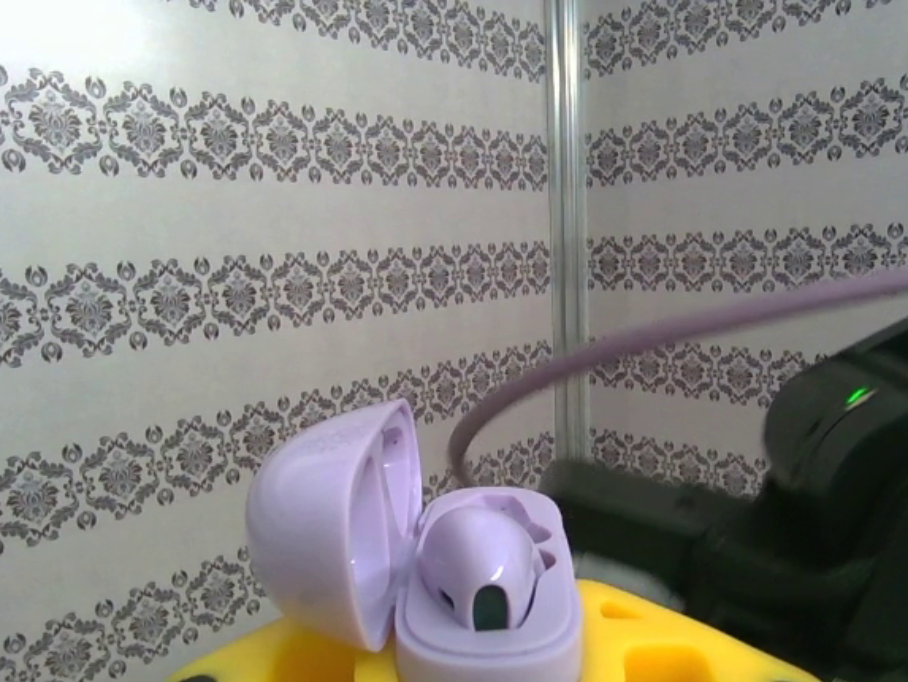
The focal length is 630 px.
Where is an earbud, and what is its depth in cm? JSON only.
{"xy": [482, 567], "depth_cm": 6.2}
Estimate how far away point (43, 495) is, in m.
0.464
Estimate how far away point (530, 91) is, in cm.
79.4
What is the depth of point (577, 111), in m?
0.810
